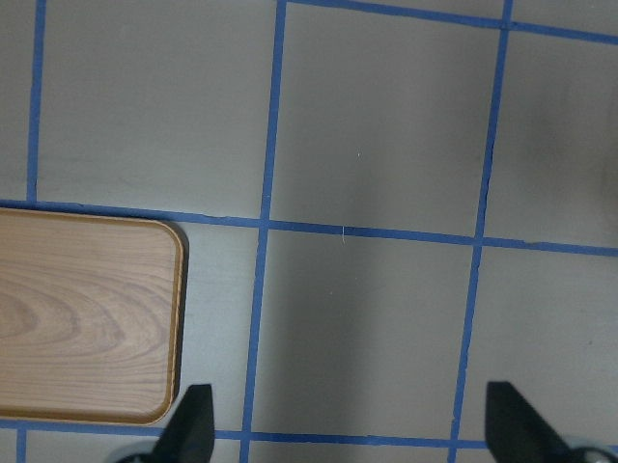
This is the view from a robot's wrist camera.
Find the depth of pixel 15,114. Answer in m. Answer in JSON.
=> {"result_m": 0.458}
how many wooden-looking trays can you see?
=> there's just one, partly cut off at the left edge.
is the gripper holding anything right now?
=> no, there's nothing between its dark fingers.
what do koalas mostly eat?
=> koalas mostly eat eucalyptus leaves.
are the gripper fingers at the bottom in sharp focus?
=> no, they look dark and blurry compared with the surface behind them.
